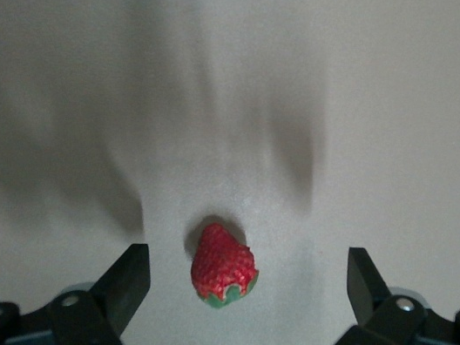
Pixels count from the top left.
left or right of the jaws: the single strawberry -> Left.
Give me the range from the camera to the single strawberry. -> Around 15.2 cm.
